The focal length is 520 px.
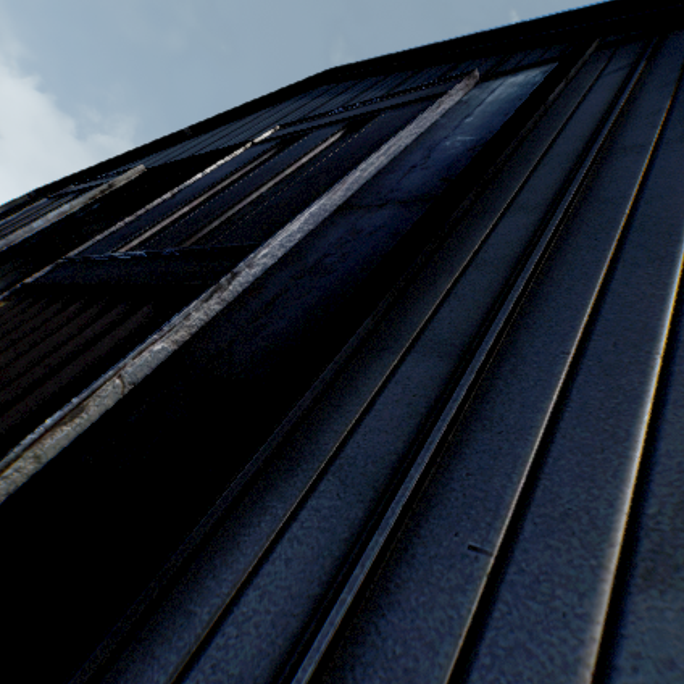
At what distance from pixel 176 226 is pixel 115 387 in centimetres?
370

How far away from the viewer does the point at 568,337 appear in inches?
103

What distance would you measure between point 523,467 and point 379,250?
2.47 m

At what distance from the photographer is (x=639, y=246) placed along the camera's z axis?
3.01m

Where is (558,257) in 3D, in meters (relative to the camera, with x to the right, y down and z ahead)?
(1.37, -0.55, 3.23)

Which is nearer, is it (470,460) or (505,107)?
(470,460)

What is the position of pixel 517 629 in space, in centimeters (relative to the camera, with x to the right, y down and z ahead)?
(54, 88, 170)

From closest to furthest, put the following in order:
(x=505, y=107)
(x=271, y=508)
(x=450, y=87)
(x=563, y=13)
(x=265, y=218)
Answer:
(x=271, y=508), (x=265, y=218), (x=505, y=107), (x=450, y=87), (x=563, y=13)

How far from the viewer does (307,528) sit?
2.31 meters

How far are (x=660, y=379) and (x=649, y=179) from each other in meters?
2.06

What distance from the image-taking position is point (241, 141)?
12.6 meters

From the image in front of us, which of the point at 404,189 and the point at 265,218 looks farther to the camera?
the point at 265,218

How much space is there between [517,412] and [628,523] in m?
0.65

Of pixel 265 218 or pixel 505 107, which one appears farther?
pixel 505 107

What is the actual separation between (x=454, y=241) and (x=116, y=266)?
4380 millimetres

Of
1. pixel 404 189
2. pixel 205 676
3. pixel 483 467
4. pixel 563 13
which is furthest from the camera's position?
pixel 563 13

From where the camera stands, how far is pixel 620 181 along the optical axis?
3715mm

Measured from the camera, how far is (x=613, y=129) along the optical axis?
14.8 feet

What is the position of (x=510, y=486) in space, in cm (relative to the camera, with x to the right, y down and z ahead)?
(66, 55, 210)

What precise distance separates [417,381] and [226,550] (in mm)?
1227

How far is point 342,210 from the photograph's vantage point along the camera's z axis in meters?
5.39

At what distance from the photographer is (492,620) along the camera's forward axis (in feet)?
5.74

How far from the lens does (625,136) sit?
432 cm
